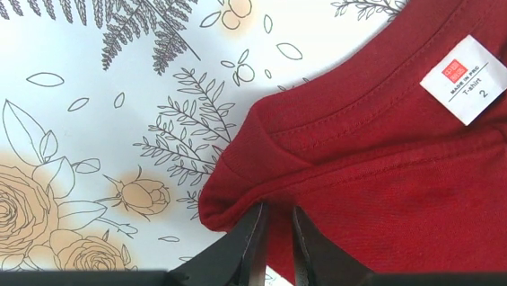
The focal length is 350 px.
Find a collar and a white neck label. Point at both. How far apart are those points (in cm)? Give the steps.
Collar: at (358, 113), depth ≈ 13.9 cm
White neck label: at (467, 77), depth ≈ 13.7 cm
Gap in the image plane ≈ 4.5 cm
Depth gap = 13.9 - 13.7 = 0.2 cm
Distance = √(gap in the image plane² + depth gap²) = √(4.5² + 0.2²) = 4.5 cm
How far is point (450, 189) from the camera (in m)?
0.151
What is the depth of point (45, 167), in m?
0.137
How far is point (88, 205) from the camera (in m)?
0.144
